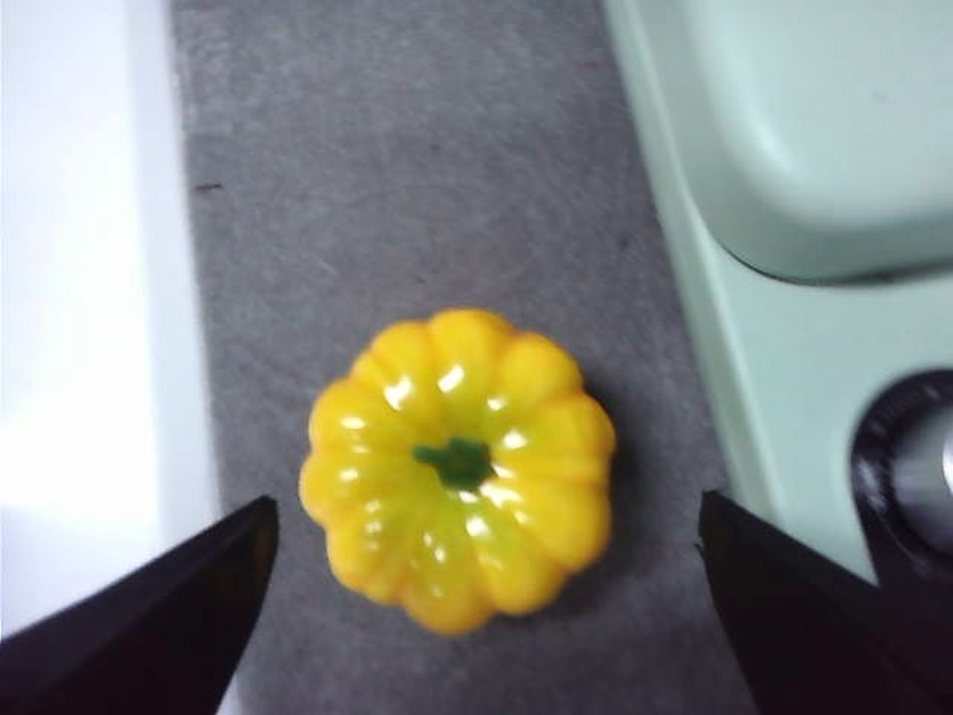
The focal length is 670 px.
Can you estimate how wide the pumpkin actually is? approx. 76 mm
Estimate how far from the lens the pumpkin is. approx. 156 mm
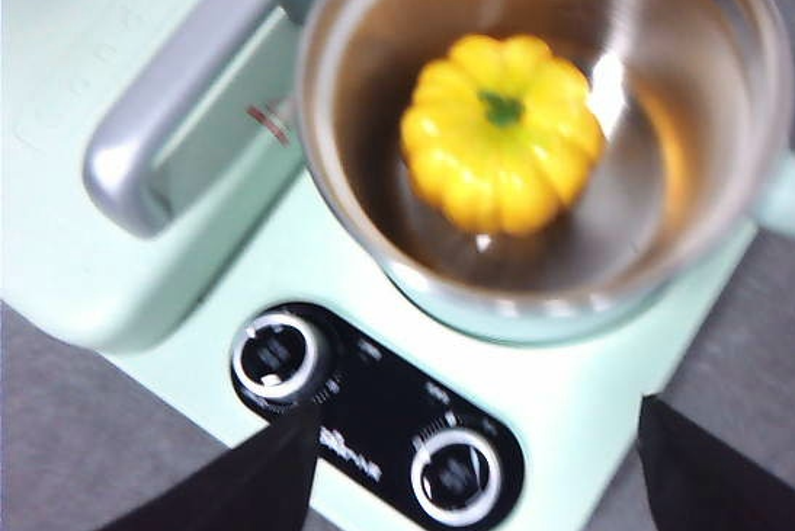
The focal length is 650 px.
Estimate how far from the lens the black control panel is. approx. 265 mm
